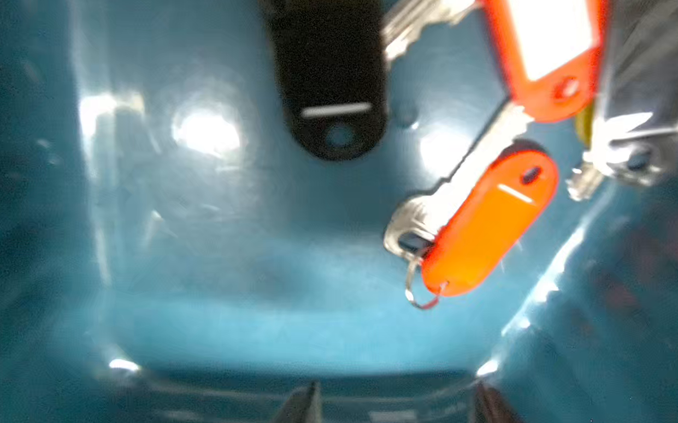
Question: Estimate how far from the lens pixel (x=66, y=182) is. (in cm) Answer in JSON.
Answer: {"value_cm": 8.6}

Question: What depth would a depth sensor at the camera report for pixel (x=110, y=280), in cm? Answer in JSON.
Answer: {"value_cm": 10.3}

Question: quick q: pixel (x=317, y=102) under 20 centimetres from the cam? Answer in JSON.
Answer: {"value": true}

